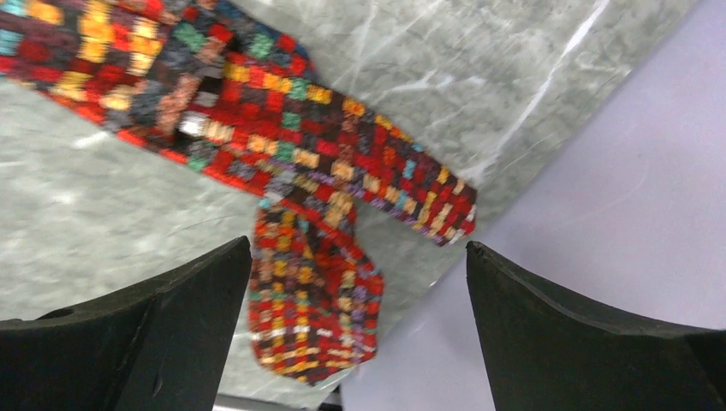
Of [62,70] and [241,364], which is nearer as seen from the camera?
[62,70]

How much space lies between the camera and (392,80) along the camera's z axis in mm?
157

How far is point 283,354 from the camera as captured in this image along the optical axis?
0.735 feet

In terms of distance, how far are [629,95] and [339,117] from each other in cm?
15.3

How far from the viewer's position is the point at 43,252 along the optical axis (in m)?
0.17

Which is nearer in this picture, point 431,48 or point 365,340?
point 431,48

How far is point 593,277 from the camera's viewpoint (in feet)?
0.57

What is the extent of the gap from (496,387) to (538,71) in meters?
0.14

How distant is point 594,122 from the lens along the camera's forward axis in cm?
19.6

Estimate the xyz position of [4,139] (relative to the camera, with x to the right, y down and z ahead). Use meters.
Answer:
(-0.137, -0.024, 0.138)

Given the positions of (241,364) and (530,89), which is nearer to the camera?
(530,89)

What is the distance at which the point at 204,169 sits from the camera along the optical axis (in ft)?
0.42

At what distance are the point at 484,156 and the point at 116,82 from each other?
0.16 m

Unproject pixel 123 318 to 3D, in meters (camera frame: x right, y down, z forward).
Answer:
(-0.050, 0.023, 0.074)

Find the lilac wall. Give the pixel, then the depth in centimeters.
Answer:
(616, 171), 18.5 centimeters

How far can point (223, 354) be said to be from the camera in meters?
0.12

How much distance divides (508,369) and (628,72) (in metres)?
0.16

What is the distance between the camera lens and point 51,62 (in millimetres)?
115
